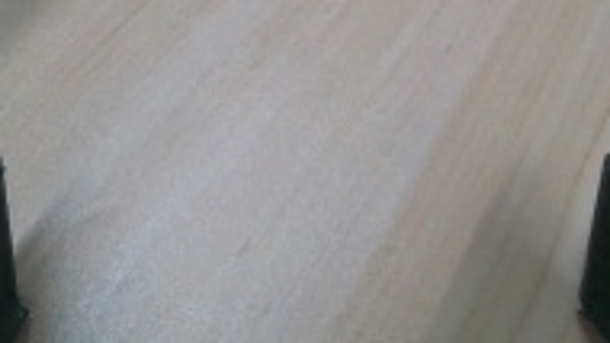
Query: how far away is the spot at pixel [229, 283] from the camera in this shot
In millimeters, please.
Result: Its depth is about 107 millimeters.
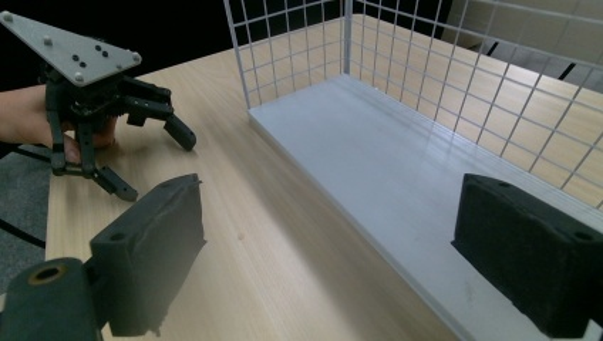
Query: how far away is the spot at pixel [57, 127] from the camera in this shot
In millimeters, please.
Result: Its depth is about 272 millimeters.
